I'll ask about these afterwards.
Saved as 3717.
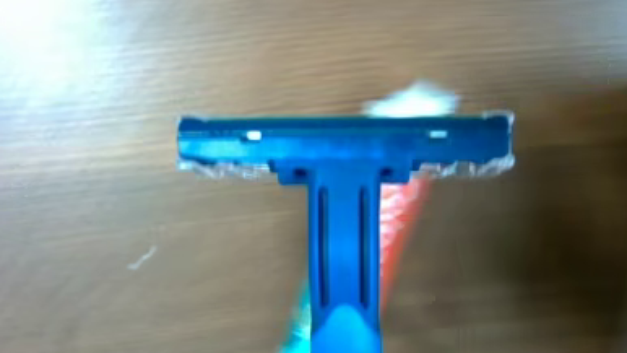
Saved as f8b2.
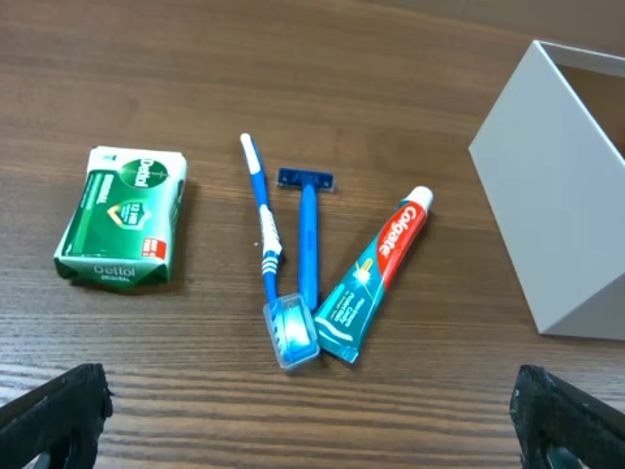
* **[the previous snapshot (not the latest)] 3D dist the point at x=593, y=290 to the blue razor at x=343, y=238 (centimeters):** 18.1
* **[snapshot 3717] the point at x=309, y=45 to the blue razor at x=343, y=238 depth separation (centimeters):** 10.5
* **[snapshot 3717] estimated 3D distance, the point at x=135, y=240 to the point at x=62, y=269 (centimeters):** 3.1
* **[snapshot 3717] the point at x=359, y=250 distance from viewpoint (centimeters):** 7.5
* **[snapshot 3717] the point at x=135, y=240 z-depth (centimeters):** 20.0
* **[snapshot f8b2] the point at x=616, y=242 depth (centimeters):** 21.6
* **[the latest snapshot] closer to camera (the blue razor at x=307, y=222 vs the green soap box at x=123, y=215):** green soap box
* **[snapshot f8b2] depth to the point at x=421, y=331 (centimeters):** 25.1
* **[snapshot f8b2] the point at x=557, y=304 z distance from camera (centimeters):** 25.4
